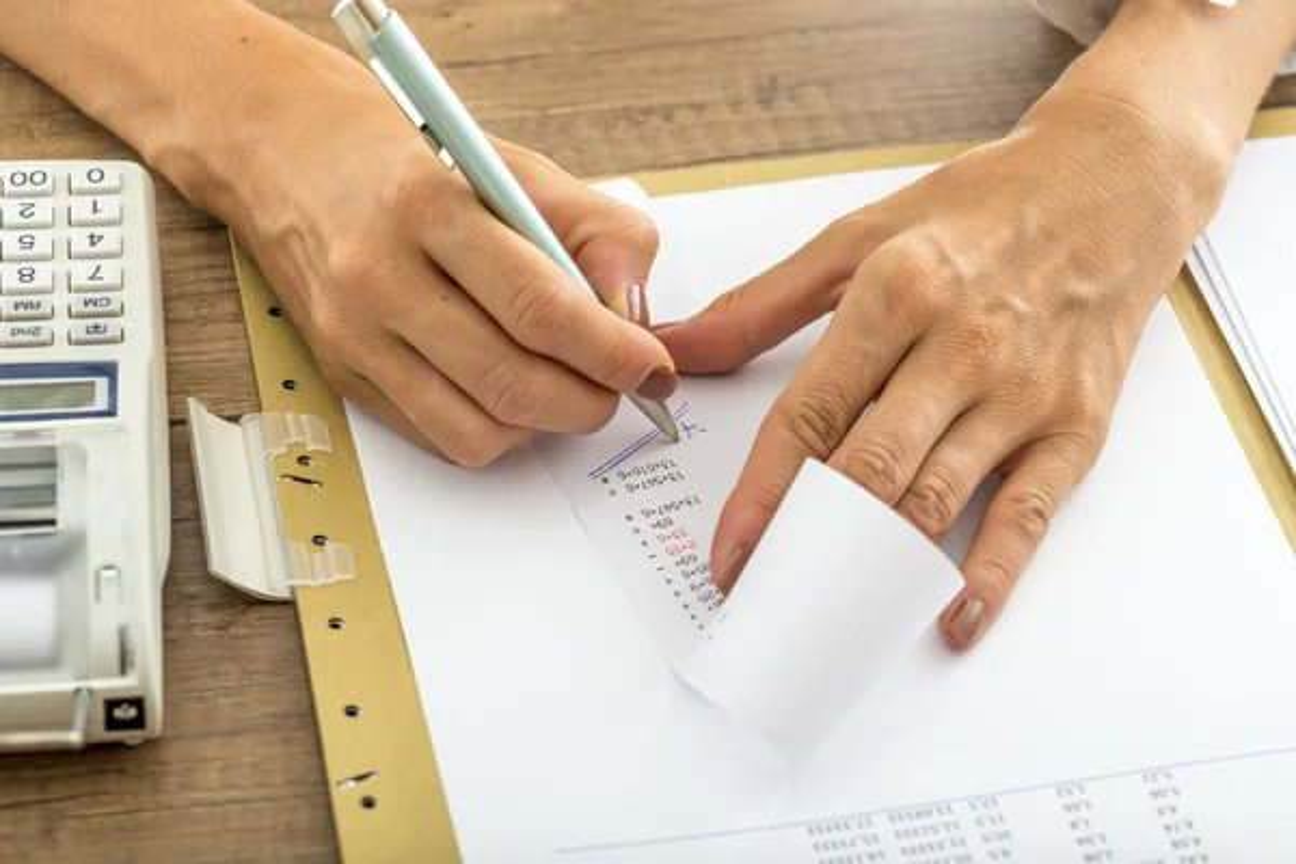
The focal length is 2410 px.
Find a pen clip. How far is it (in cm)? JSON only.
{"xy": [411, 111], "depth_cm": 63.0}
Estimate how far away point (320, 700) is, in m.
0.626
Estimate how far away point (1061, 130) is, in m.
0.733
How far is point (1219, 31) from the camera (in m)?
0.771
